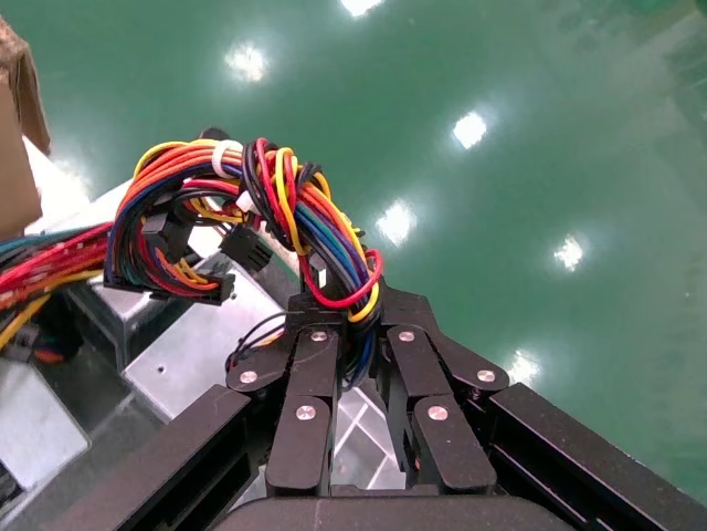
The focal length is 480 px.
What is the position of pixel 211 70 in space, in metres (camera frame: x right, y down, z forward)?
(-0.414, -0.567, 1.377)

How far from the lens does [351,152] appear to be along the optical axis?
5.080ft

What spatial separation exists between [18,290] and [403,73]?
1780mm

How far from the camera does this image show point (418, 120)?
1.756 meters

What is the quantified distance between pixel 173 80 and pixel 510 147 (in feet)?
4.340

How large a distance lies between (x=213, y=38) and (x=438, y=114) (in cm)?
84.4

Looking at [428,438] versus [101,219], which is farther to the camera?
[101,219]

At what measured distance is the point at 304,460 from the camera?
7.8 centimetres

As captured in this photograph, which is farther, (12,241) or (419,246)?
(419,246)

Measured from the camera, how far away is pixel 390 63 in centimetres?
177.3

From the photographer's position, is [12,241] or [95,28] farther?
[95,28]

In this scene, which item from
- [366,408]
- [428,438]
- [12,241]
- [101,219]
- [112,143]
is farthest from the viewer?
[112,143]

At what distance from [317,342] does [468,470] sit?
49mm

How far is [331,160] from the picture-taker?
4.902ft

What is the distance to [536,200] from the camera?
197.4cm

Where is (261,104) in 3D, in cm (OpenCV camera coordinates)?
(-27.7, -48.1, 143.0)

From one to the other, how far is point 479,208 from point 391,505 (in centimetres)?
179.1

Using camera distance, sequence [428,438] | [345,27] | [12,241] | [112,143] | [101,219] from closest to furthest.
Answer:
[428,438]
[12,241]
[101,219]
[112,143]
[345,27]

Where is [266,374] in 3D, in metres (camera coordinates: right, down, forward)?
(-0.019, 0.024, 0.103)

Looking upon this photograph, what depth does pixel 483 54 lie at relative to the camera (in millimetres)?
2094

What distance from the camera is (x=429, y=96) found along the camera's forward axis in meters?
1.822

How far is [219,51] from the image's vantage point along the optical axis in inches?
55.42

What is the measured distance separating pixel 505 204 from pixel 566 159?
0.525m
